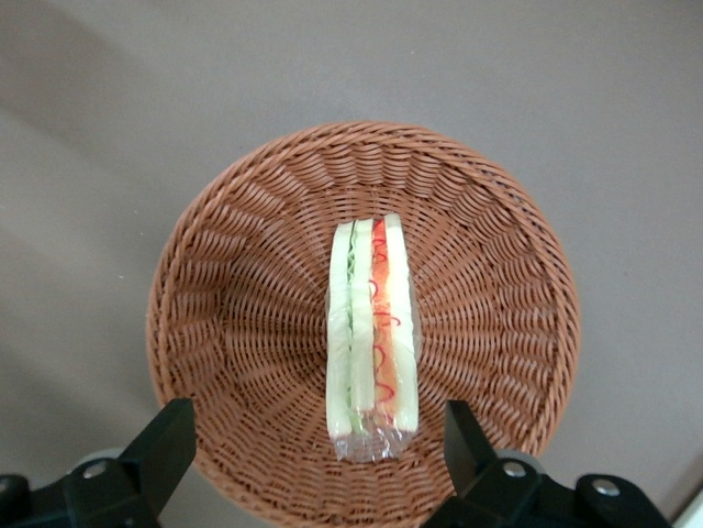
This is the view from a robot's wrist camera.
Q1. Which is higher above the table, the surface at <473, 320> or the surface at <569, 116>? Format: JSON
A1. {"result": "surface at <473, 320>"}

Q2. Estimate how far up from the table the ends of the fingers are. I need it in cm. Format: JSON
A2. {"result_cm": 17.9}

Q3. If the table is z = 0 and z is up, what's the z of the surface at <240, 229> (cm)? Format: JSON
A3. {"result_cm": 2.3}

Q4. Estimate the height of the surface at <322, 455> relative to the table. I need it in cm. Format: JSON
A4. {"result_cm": 1.6}

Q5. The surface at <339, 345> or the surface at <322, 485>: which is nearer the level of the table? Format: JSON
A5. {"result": "surface at <322, 485>"}

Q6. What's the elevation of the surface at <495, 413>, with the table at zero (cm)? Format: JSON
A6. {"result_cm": 3.1}

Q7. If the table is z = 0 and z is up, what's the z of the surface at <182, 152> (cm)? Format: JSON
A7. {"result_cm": 0.0}

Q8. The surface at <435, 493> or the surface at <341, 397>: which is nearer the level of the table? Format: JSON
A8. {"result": "surface at <435, 493>"}

